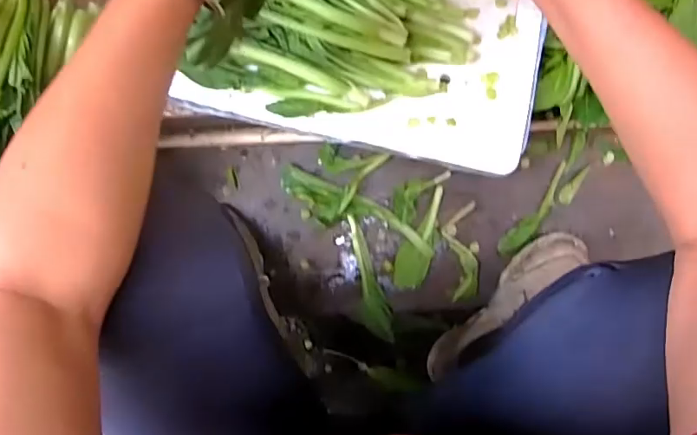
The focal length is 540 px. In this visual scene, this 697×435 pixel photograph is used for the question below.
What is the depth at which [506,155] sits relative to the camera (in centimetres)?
49.9

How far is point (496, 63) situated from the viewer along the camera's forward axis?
1.673 feet

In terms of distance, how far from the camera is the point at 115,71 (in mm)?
233

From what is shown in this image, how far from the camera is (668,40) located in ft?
0.76

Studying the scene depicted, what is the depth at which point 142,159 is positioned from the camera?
0.26 meters

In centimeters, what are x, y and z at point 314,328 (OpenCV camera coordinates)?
(-4.9, 16.1, 76.1)

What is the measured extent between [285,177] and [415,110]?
23.4 centimetres

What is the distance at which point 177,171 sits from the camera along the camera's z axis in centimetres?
71.0

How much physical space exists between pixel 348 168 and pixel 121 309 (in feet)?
1.33

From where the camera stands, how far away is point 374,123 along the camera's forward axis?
518 mm

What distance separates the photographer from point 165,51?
10.02 inches

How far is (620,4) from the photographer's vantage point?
0.24 m

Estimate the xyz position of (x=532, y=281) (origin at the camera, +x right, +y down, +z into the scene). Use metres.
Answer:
(0.215, 0.080, 0.602)

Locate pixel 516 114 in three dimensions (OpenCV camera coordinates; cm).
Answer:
(16.6, -9.9, 50.2)
